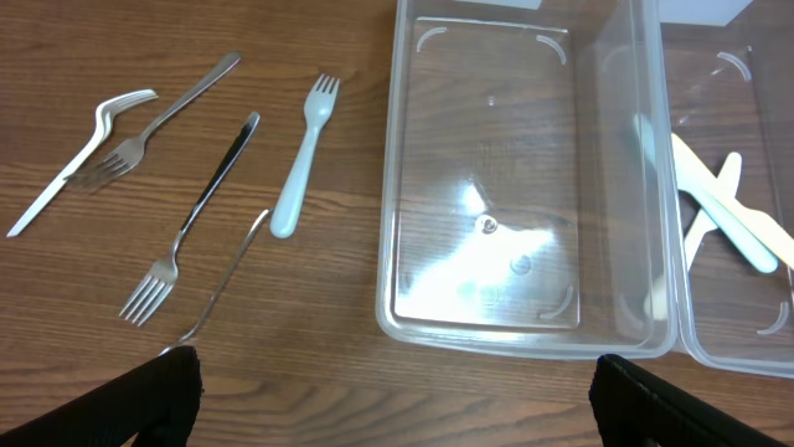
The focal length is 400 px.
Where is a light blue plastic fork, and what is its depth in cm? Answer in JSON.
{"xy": [304, 154], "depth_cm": 36.0}
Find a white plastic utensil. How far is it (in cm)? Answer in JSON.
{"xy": [76, 162], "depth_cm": 34.9}
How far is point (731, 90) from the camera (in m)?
0.395
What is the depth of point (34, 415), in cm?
30.7
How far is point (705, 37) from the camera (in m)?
0.407
